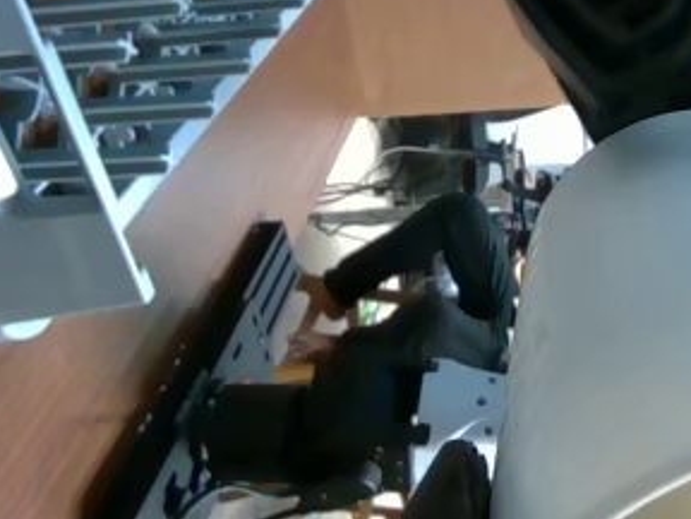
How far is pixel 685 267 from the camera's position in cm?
7.4

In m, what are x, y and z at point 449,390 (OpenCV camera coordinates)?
(0.063, 0.077, 0.465)

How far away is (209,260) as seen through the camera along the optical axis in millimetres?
593

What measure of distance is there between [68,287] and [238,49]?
227 millimetres

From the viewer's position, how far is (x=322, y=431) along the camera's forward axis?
0.47 metres

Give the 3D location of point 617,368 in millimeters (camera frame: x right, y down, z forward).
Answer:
(24, 10, 67)

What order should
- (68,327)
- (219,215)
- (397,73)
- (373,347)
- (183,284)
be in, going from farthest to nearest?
(397,73), (219,215), (183,284), (373,347), (68,327)

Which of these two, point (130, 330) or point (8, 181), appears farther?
point (130, 330)

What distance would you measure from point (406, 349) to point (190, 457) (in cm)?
15.3

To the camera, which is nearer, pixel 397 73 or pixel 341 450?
pixel 341 450

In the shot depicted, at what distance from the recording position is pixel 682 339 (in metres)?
0.06

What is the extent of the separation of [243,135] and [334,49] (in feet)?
0.88

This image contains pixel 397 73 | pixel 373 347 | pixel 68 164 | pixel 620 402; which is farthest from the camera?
pixel 397 73

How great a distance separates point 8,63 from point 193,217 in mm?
280

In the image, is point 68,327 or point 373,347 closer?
point 68,327

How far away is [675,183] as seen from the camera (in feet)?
0.31

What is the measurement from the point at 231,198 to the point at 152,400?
174 mm

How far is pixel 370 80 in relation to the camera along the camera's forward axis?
0.96 m

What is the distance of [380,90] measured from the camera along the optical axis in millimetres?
970

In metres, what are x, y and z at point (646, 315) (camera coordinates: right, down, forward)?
(0.028, 0.005, 0.071)

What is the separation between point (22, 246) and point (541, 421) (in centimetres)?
28.8

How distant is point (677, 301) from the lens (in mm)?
70

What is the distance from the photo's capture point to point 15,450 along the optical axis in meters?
0.41
